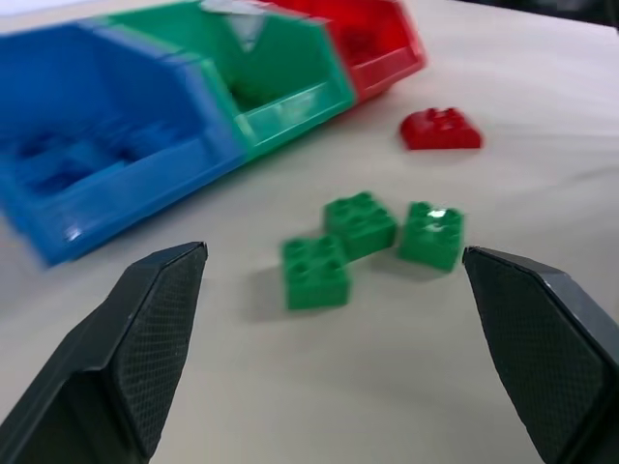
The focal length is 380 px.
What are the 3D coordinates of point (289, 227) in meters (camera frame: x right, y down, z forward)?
(-0.012, -0.003, 0.224)

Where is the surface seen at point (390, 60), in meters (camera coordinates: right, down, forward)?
(0.072, -0.154, 0.338)

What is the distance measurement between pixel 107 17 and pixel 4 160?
12.3 cm

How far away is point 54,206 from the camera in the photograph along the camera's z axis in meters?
0.17

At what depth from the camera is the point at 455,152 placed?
291mm

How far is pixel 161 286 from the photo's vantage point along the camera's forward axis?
7.2 cm

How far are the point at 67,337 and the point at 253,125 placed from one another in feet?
0.65

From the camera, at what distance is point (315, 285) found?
17.4cm

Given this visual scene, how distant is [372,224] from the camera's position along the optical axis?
0.687 ft

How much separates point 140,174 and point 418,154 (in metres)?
0.20

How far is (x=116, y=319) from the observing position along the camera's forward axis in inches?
2.48

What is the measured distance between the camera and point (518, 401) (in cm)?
7.6

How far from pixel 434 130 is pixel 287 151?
0.374 feet

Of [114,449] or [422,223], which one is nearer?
[114,449]

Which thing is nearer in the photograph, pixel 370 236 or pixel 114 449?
pixel 114 449

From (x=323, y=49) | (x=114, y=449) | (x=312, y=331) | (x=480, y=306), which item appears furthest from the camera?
(x=323, y=49)

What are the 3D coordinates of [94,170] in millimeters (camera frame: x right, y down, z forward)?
(-131, -38, 231)

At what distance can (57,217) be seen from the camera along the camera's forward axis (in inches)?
6.66

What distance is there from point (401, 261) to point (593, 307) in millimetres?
139

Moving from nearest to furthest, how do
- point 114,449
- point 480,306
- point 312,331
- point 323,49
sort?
point 114,449, point 480,306, point 312,331, point 323,49

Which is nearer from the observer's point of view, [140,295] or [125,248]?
[140,295]

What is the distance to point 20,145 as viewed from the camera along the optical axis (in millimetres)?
249
